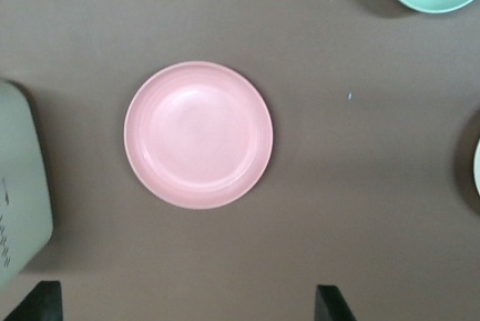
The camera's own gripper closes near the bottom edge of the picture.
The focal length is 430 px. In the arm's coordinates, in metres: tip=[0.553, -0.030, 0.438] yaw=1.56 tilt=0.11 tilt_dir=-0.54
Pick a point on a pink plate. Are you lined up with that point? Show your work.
Pink plate: pixel (198, 133)
Where the gripper would land: (227, 131)
Gap right in the picture: about -0.039 m
Gap up in the picture: about -0.001 m
Picture right, in the arm's axes = (cos(yaw), sin(yaw)) = (cos(1.56), sin(1.56)) = (0.011, 1.000)
Picture up, in the arm's axes = (-sin(yaw), cos(yaw)) = (-1.000, 0.011)
Move = gap right * picture right + gap up * picture up = -0.039 * (0.011, 1.000) + (-0.001) * (-1.000, 0.011) = (0.001, -0.039) m
Goal = tip + move = (0.553, -0.030) + (0.001, -0.039) = (0.554, -0.069) m
Length of the move = sqrt(0.001^2 + (-0.039)^2) = 0.039 m
Lined up (within 0.02 m)? 0.039 >= 0.02, so no
